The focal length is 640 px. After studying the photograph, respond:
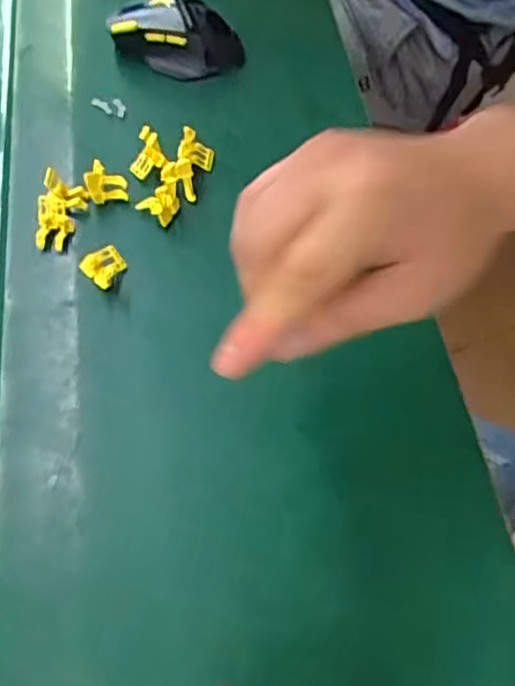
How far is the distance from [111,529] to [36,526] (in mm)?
42

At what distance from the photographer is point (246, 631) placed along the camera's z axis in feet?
1.125

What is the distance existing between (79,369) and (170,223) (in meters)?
0.138

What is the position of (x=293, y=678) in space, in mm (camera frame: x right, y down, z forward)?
(19, 181, 334)

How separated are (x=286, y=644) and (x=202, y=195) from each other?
12.84 inches

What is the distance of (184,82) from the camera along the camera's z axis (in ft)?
1.826

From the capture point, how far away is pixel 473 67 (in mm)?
851

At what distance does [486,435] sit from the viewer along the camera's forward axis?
0.570 metres

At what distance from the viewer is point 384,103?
2.757 feet

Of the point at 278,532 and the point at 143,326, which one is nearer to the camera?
the point at 278,532

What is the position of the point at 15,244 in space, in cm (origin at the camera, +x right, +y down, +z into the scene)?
(-17.2, -6.9, 45.7)

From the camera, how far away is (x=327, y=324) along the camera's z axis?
0.272 meters

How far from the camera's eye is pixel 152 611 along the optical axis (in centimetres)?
34.2

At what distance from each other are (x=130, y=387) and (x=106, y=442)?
42 millimetres

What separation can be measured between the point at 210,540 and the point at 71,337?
0.166 m

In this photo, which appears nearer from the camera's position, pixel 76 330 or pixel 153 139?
pixel 76 330

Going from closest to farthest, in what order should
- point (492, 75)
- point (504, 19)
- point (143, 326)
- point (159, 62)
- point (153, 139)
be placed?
point (143, 326)
point (153, 139)
point (159, 62)
point (504, 19)
point (492, 75)

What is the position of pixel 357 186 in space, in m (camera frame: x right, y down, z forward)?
(0.039, -0.060, 0.251)

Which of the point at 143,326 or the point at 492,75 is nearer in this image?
the point at 143,326

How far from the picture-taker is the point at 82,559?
34.8 cm

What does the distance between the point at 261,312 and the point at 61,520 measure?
0.187 meters

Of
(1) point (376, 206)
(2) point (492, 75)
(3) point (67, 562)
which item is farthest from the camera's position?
(2) point (492, 75)

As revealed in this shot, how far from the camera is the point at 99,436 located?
0.388m
